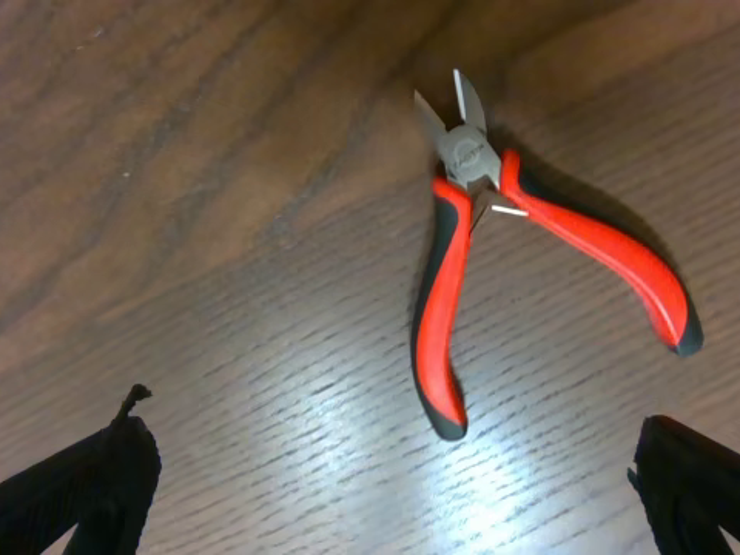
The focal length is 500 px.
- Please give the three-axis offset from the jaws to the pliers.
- Shift 0.9 inches to the right, 1.6 inches up and 2.5 inches forward.
